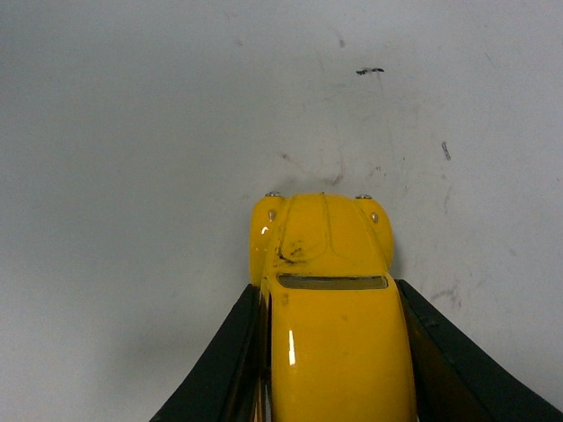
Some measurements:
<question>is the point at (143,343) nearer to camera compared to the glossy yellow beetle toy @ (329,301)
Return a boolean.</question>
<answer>False</answer>
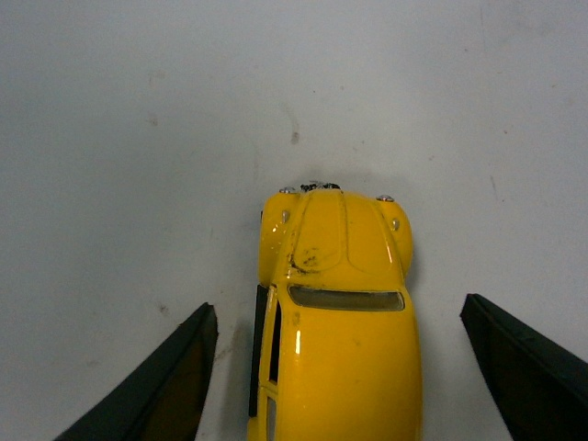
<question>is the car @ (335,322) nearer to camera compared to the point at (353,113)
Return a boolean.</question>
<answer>True</answer>
